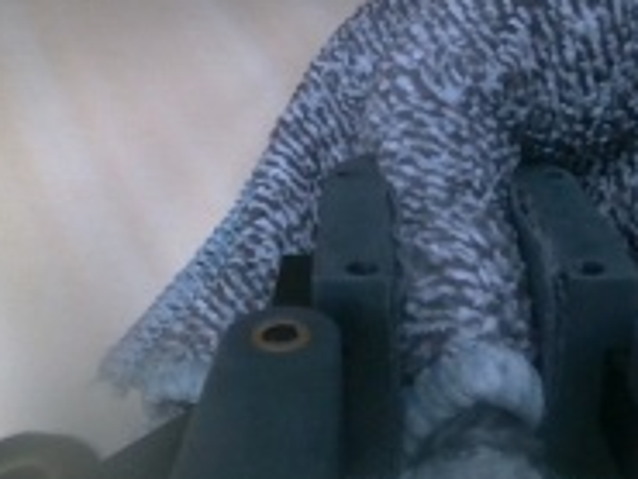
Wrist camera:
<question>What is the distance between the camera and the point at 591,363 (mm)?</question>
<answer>75 millimeters</answer>
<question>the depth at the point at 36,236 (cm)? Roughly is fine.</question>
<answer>14 centimeters</answer>
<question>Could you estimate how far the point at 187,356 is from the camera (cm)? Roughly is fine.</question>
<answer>10 centimeters</answer>
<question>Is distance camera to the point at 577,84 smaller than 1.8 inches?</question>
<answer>no</answer>
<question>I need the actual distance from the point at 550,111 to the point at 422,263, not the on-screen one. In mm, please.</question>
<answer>25 millimeters</answer>
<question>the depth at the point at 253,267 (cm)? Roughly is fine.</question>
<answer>10 centimeters</answer>
